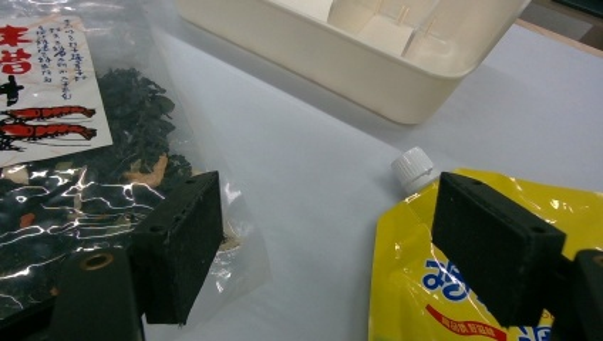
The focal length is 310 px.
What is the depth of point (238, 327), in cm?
12.6
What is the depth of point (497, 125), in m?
0.224
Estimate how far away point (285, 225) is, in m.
0.155
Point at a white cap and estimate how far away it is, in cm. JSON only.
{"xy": [413, 169], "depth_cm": 16.2}
